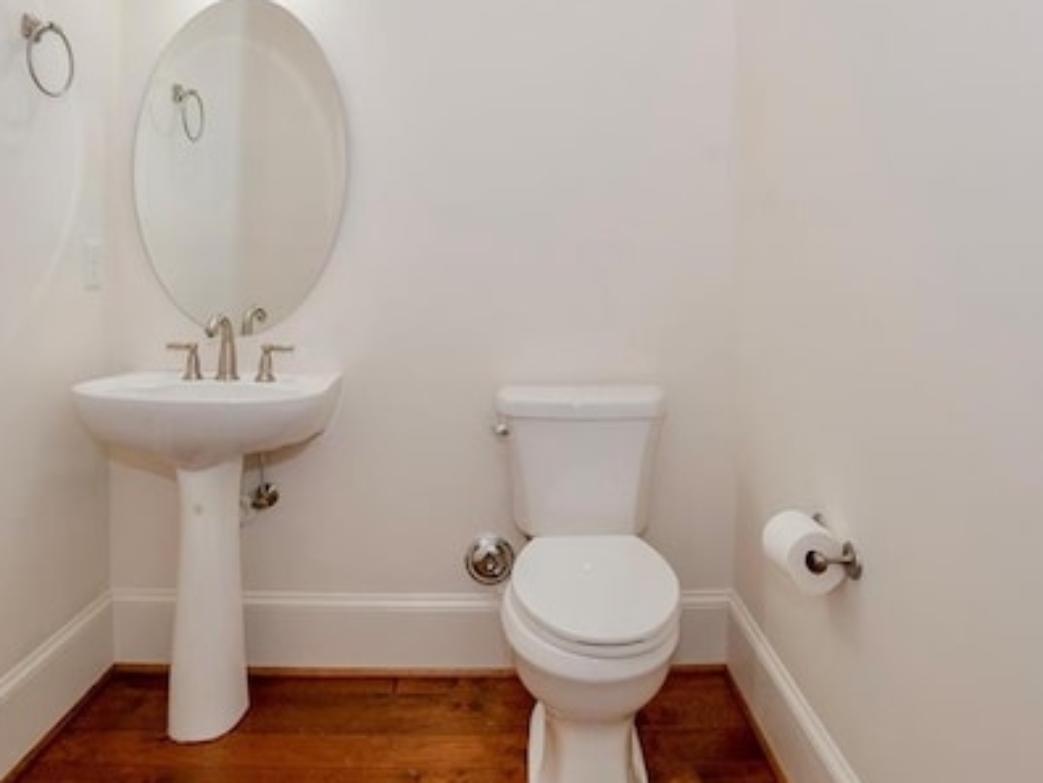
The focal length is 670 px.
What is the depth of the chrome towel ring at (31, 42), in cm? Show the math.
Edge pixels: (40, 18), (52, 99)
Physical size ≈ 17.2 cm
Size in the image = sqrt((52 - 40)^2 + (99 - 18)^2) = 82 px
Distance from the camera = focal length * physical size / size in the image = 670 * 17.2 / 82 = 140.5 cm
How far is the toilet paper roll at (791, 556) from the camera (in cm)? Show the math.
Edge pixels: (770, 517), (840, 584)
Physical size ≈ 16.2 cm
Size in the image = sqrt((840 - 770)^2 + (584 - 517)^2) = 97 px
Distance from the camera = focal length * physical size / size in the image = 670 * 16.2 / 97 = 111.9 cm
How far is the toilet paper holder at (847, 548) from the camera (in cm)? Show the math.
Edge pixels: (819, 512), (819, 574)
Physical size ≈ 10.4 cm
Size in the image = 574 - 512 = 62 px
Distance from the camera = focal length * physical size / size in the image = 670 * 10.4 / 62 = 112.4 cm
